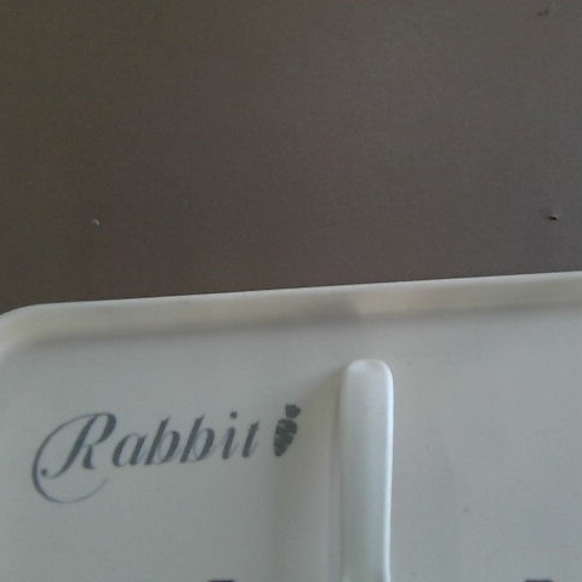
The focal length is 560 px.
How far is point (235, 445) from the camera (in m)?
0.187
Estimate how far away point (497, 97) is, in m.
0.228
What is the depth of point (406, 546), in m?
0.179
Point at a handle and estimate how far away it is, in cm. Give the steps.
Location: (366, 412)
Edges: (342, 471), (391, 471)
Size in pixels = 391 − 342 = 49 px
Real size ≈ 1.6 cm
Depth = focal length × real size ÷ size in pixels = 560 × 1.6 ÷ 49 = 18.3 cm
